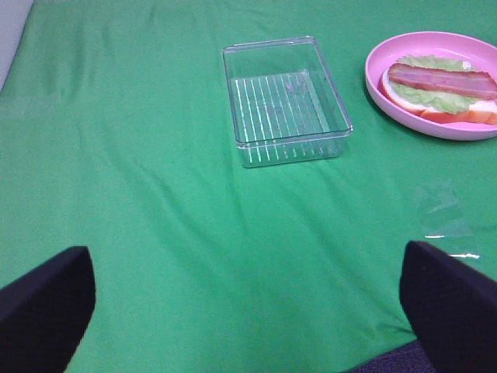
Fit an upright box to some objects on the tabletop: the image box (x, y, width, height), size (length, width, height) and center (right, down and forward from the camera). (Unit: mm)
- clear plastic container: [222, 37, 131, 130]; [192, 131, 47]; [42, -114, 494] mm

